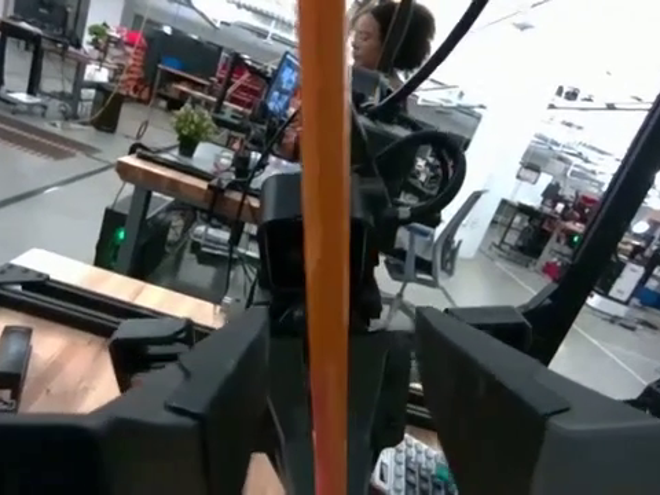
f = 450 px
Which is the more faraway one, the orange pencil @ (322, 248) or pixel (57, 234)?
Pixel (57, 234).

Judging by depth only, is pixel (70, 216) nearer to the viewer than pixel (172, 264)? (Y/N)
N.

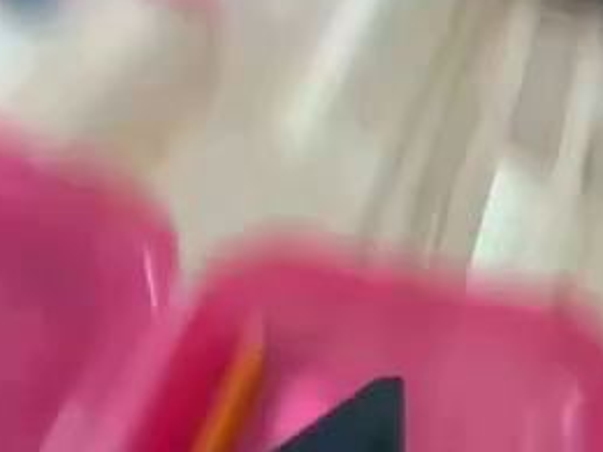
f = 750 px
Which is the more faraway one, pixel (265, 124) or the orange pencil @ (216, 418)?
Pixel (265, 124).

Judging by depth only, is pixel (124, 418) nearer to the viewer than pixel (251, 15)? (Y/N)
Y.

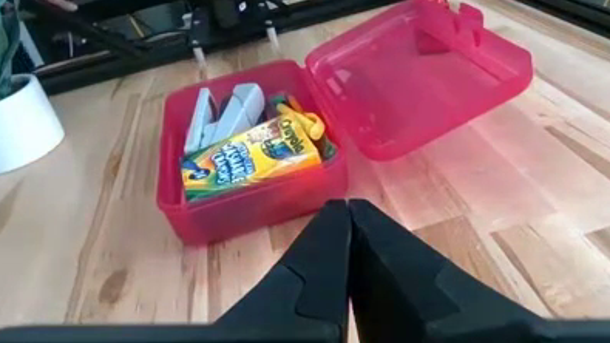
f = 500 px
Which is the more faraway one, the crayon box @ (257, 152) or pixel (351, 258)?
The crayon box @ (257, 152).

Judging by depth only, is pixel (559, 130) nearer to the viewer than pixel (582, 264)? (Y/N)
N.

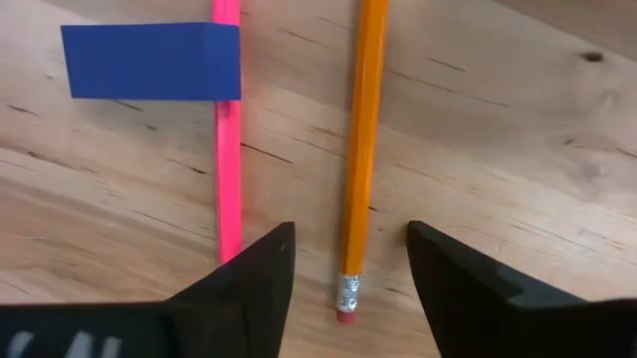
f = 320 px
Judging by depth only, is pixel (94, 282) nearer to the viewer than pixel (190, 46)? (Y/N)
N.

